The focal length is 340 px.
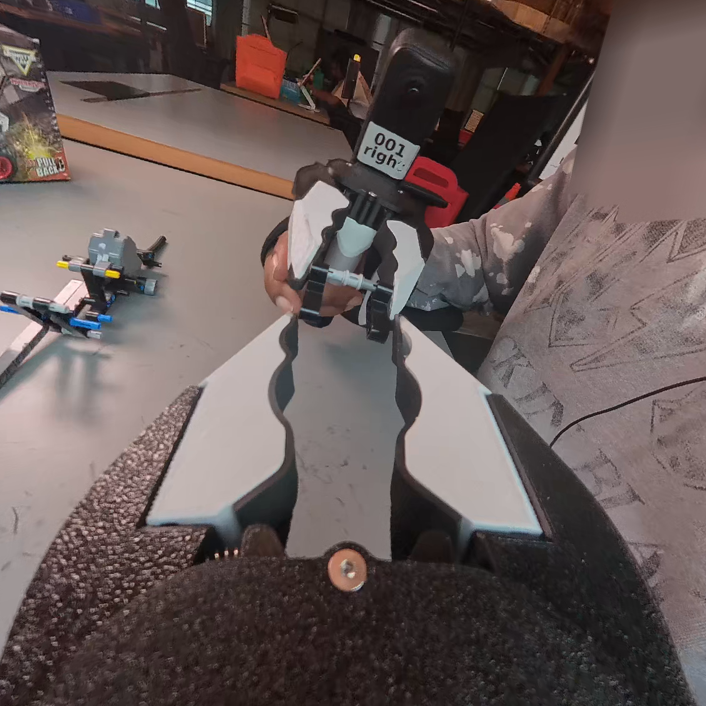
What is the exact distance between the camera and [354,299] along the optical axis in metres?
0.274

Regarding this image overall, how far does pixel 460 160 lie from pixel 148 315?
51.77 inches

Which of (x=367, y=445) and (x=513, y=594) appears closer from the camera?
(x=513, y=594)

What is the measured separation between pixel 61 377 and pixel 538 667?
28.1 centimetres

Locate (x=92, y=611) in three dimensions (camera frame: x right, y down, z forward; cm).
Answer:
(-3.9, 3.9, 4.9)

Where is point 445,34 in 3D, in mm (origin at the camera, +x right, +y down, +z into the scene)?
(1274, -4405, 4667)

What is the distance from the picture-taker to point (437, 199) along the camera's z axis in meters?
0.926

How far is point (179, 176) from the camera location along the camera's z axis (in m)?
0.569

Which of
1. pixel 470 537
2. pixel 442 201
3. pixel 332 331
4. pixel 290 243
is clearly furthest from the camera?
pixel 442 201

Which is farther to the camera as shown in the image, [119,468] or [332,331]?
[332,331]

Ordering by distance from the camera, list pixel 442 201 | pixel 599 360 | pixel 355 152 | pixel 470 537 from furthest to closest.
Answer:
1. pixel 442 201
2. pixel 355 152
3. pixel 599 360
4. pixel 470 537

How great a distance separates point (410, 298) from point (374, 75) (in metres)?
5.938

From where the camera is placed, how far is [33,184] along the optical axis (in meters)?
0.404

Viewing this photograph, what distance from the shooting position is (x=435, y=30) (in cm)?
465.2

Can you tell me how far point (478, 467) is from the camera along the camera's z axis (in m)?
0.073

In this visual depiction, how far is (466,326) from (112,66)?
156.79 inches

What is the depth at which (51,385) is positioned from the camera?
21.2 cm

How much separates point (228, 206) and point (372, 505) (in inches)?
19.79

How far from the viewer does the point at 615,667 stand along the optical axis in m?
0.046

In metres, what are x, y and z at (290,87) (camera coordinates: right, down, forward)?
(-0.481, -2.011, 2.527)

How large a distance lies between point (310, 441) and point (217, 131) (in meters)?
0.840

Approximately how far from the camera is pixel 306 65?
4478 mm

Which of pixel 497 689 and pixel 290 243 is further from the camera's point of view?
pixel 290 243
